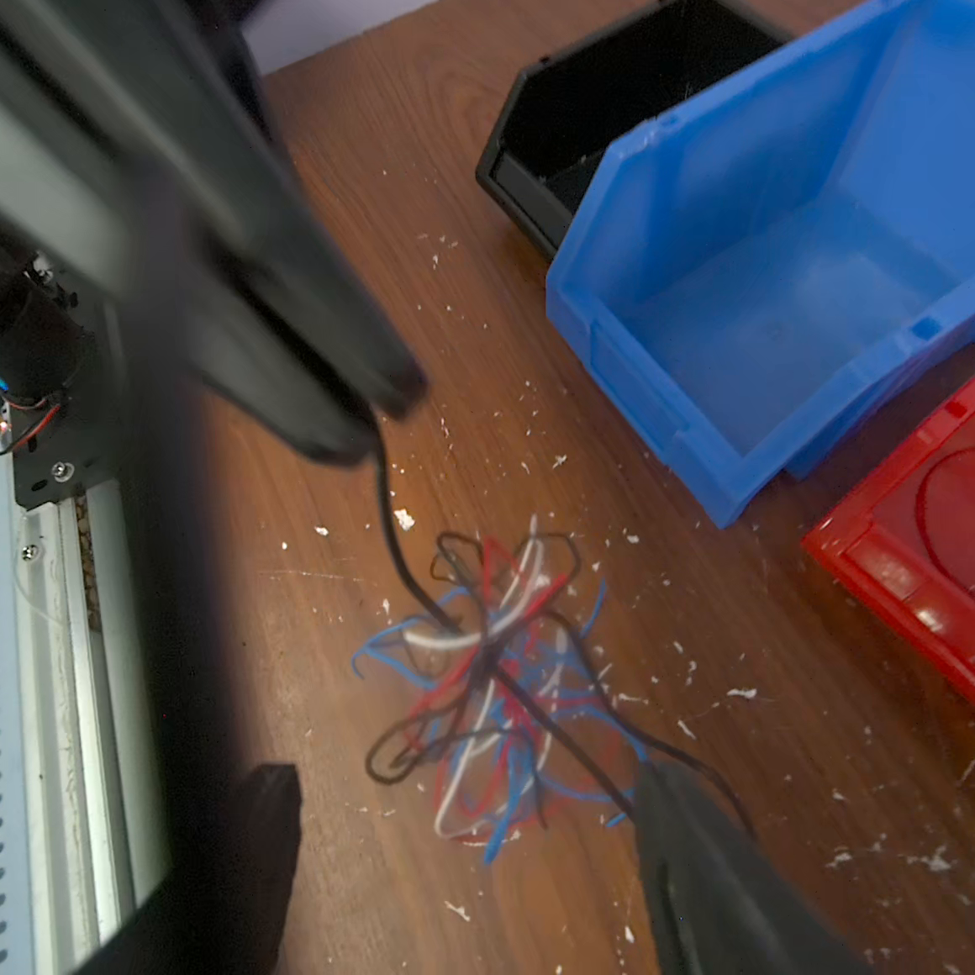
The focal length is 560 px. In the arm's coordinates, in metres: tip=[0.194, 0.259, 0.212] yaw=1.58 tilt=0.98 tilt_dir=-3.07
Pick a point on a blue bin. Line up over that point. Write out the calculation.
Blue bin: at (851, 216)
Where the gripper would land: (486, 811)
Gap right in the image ≈ 0.247 m
Gap up in the image ≈ 0.315 m
Image right, in the arm's axes = (cos(yaw), sin(yaw)) = (cos(1.58), sin(1.58)) = (-0.009, 1.000)
Image up, in the arm's axes = (-sin(yaw), cos(yaw)) = (-1.000, -0.009)
Move = gap right · image right + gap up · image up = 0.247 · (-0.009, 1.000) + 0.315 · (-1.000, -0.009) = (-0.317, 0.244) m
Target = tip + move = (0.194, 0.259) + (-0.317, 0.244) = (-0.123, 0.503) m
Distance to move = √((-0.317)² + 0.244²) = 0.400 m
Lined up already (within 0.02 m)? 0.400 ≥ 0.02, so no
